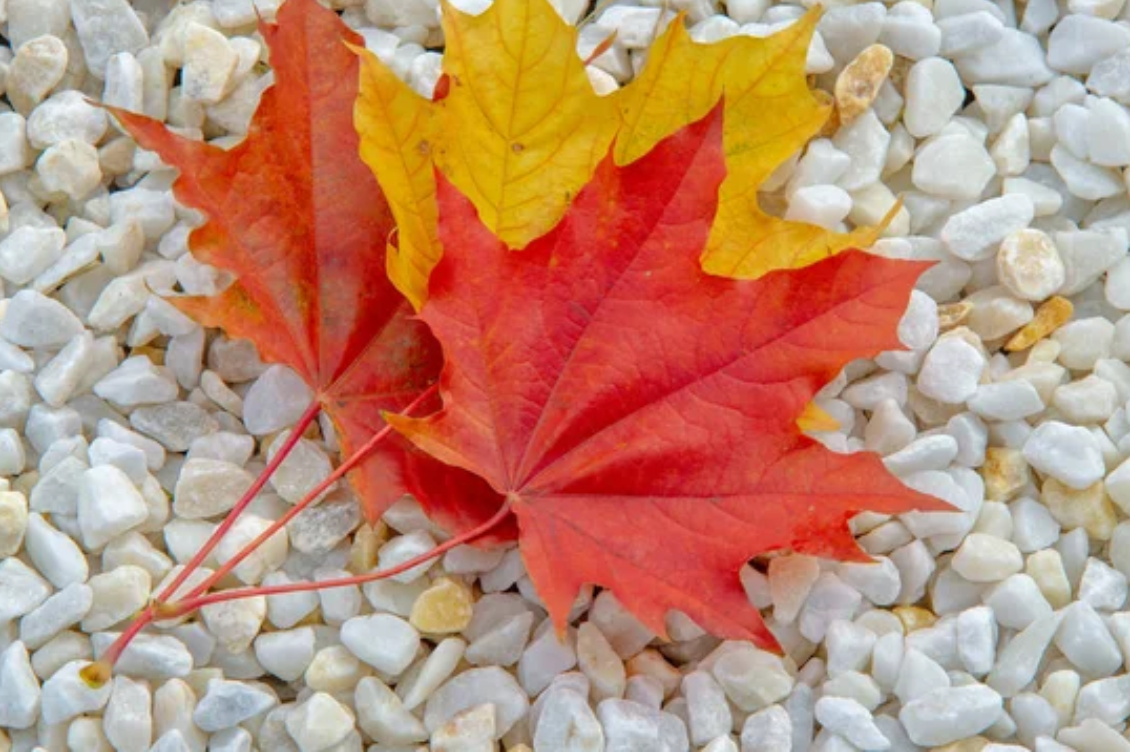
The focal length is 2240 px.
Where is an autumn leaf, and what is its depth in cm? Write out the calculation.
Location: (652, 391)
Edge pixels: (442, 232), (862, 555)
Size in pixels = √((862 - 442)² + (555 - 232)²) = 530 px
Physical size ≈ 11.0 cm
Depth = focal length × physical size / size in pixels = 2240 × 11.0 / 530 = 46.5 cm
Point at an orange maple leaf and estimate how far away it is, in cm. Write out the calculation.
Location: (307, 236)
Edge pixels: (261, 26), (374, 500)
Size in pixels = √((374 - 261)² + (500 - 26)²) = 487 px
Physical size ≈ 10.7 cm
Depth = focal length × physical size / size in pixels = 2240 × 10.7 / 487 = 49.2 cm
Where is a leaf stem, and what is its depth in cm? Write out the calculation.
Location: (335, 580)
Edge pixels: (154, 614), (511, 509)
Size in pixels = √((511 - 154)² + (614 - 509)²) = 372 px
Physical size ≈ 7.8 cm
Depth = focal length × physical size / size in pixels = 2240 × 7.8 / 372 = 47.0 cm
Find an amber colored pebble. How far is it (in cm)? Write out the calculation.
Location: (862, 80)
Edge pixels: (841, 118), (883, 45)
Size in pixels = √((883 - 841)² + (118 - 45)²) = 84 px
Physical size ≈ 2.0 cm
Depth = focal length × physical size / size in pixels = 2240 × 2.0 / 84 = 53.3 cm
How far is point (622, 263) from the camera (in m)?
0.459
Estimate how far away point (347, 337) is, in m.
0.491
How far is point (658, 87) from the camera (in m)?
0.487
